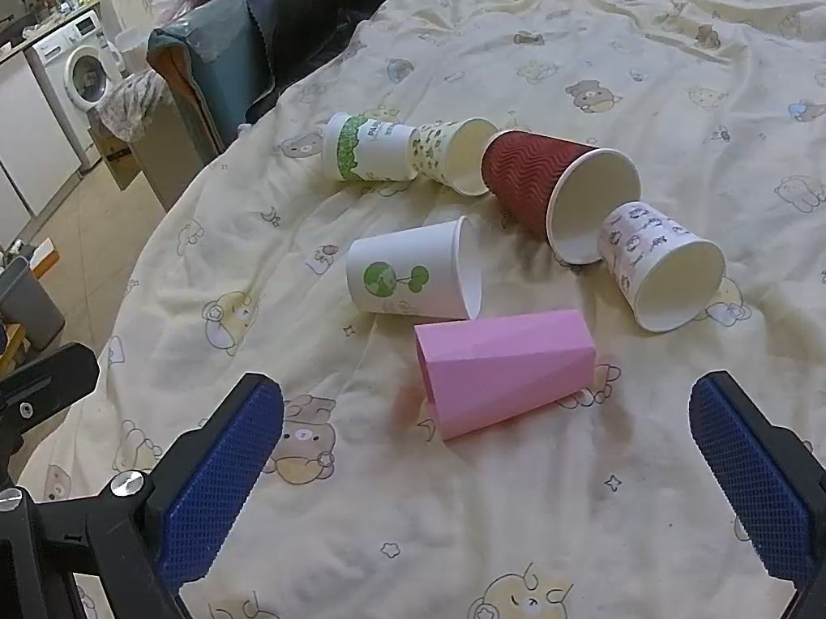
Q: From this photo, how wide is the paper cup located at (665, 269)? No need to be exact.
A: approx. 59 mm
